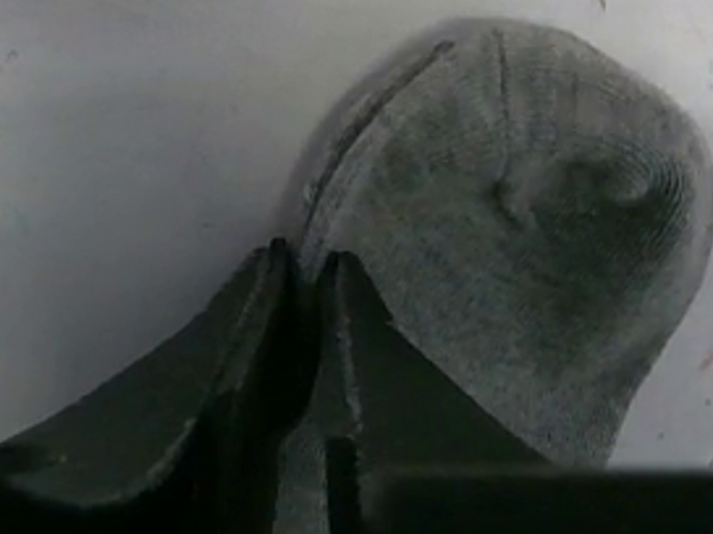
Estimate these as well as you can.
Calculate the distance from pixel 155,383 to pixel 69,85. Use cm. They're about 5.0 centimetres apart.
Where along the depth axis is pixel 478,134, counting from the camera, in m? Approximately 0.159 metres.
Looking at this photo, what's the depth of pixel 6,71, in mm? I'd say 124 millimetres.
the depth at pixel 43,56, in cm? 12.5 centimetres or so.
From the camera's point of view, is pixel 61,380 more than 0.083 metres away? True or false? true
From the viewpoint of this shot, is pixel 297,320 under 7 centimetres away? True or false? false
